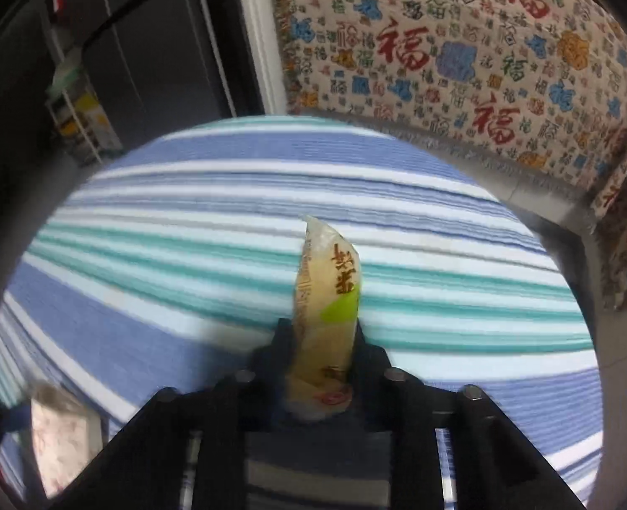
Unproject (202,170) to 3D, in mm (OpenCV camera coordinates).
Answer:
(-98, -75, 204)

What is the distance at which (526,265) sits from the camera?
0.13 metres

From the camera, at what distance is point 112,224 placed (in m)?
0.18

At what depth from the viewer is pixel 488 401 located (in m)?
0.06

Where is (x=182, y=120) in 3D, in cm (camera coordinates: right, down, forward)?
(-48.6, -50.0, 77.2)

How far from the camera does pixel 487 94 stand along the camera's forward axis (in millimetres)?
391

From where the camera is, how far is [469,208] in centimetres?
16.0

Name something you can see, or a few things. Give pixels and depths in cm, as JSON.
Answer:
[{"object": "yellowish printed plastic snack wrapper", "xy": [329, 302], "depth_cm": 10.9}]

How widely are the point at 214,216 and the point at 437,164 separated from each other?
180mm

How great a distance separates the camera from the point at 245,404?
0.07m

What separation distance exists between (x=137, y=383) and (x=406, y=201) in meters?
0.20

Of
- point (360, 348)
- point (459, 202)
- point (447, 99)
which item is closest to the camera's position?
point (360, 348)

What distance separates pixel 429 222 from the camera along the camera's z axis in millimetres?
155

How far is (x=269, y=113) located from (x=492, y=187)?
66.4cm

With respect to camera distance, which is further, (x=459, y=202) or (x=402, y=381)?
(x=459, y=202)

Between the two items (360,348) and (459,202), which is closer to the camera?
(360,348)

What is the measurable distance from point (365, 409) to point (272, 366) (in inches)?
1.41

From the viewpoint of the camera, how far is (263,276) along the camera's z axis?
143 mm
